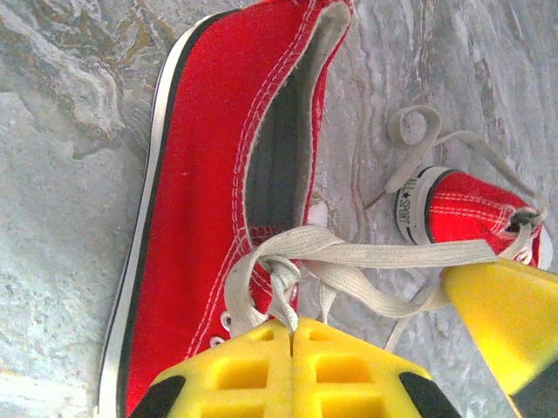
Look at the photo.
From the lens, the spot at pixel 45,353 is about 5 in away.
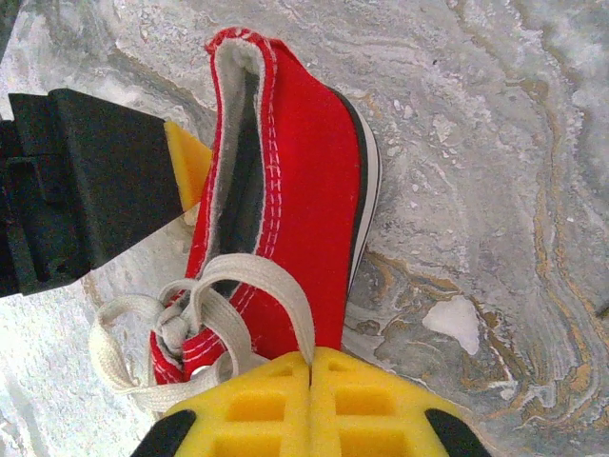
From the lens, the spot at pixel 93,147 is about 5 in away.
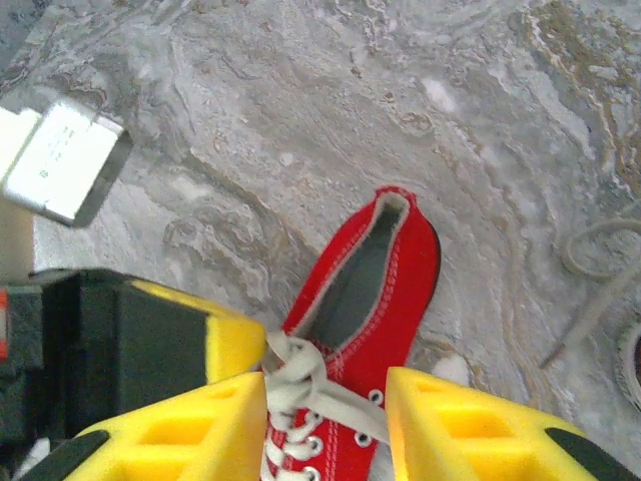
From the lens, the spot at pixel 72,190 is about 5 in away.
